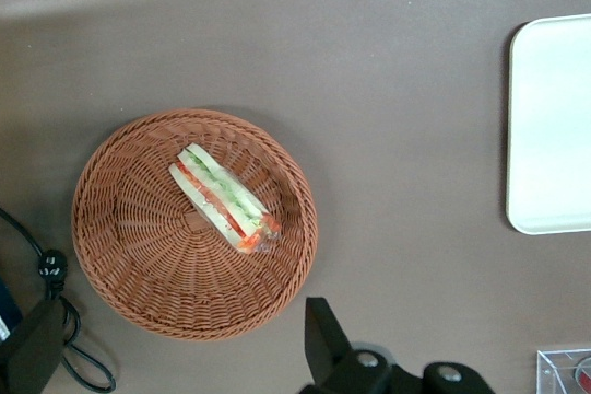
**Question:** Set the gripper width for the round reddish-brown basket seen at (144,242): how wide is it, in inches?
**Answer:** Probably around 11.6 inches.

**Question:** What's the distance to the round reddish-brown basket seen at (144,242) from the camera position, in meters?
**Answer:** That's 0.554 meters.

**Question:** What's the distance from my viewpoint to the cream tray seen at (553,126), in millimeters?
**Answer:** Close to 515 millimeters.

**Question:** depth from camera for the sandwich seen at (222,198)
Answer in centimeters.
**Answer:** Roughly 45.1 centimeters from the viewpoint.

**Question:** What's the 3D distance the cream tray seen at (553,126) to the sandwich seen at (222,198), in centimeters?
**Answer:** Approximately 41.4 centimeters.

